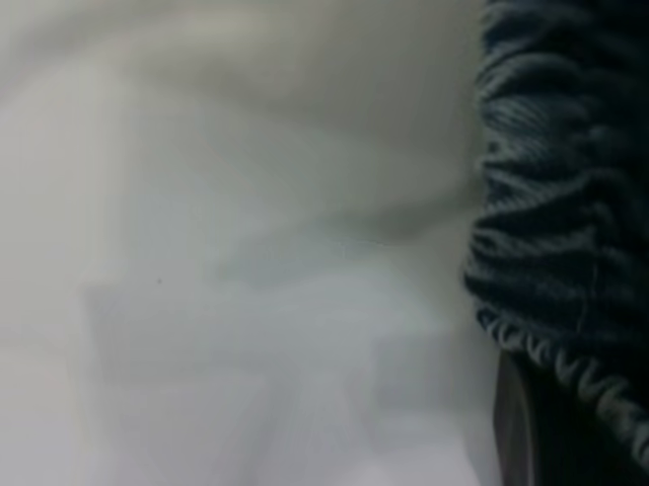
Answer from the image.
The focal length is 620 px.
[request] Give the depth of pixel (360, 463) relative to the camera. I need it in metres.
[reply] 0.130
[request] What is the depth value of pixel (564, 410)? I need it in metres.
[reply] 0.101
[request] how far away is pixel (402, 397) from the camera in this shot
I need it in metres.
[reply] 0.126
